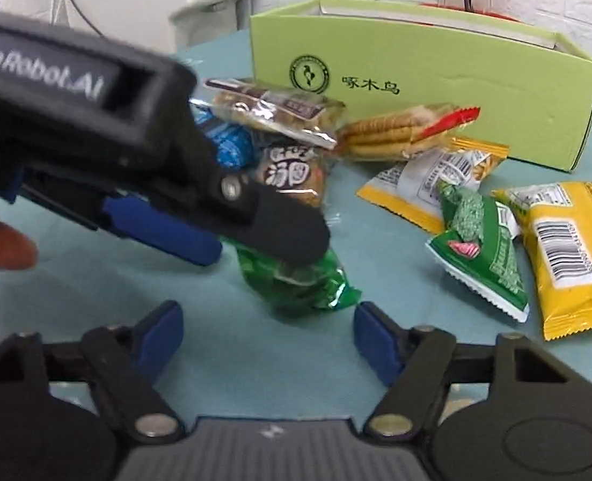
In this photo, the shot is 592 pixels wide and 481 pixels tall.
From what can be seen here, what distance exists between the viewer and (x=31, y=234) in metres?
0.23

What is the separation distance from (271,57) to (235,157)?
0.369 ft

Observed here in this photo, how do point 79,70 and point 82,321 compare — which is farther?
point 82,321

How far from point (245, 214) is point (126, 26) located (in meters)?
0.87

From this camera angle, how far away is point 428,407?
0.06 m

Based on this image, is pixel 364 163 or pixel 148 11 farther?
pixel 148 11

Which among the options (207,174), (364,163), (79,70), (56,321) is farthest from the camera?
(364,163)

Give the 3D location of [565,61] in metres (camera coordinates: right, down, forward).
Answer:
(0.194, -0.121, 0.216)

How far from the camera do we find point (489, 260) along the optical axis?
0.16 meters

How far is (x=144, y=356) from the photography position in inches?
3.87

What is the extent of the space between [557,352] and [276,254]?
142 mm

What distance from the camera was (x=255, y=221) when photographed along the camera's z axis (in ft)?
0.34

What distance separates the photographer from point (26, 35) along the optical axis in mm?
53

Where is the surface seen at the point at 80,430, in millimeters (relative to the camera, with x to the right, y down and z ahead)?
(-32, 30, 50)

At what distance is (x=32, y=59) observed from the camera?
0.06m

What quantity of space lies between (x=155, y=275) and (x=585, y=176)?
324 millimetres

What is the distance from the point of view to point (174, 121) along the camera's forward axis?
67 millimetres

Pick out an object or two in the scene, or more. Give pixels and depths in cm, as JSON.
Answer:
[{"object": "light green cardboard box", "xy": [424, 80], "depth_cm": 27.5}]
